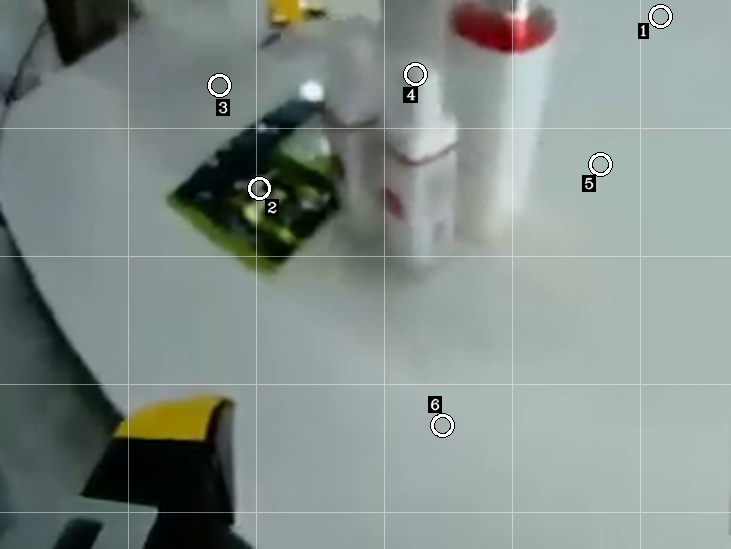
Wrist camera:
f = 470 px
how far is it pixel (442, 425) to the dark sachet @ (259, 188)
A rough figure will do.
approximately 19 centimeters
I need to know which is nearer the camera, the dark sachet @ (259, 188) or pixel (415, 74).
pixel (415, 74)
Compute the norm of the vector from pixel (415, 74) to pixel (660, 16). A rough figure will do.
approximately 54 centimeters
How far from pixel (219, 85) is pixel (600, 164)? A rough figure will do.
approximately 34 centimeters
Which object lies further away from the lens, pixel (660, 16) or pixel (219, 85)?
pixel (660, 16)
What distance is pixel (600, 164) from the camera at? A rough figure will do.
approximately 29 centimeters
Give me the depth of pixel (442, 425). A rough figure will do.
approximately 20 centimeters
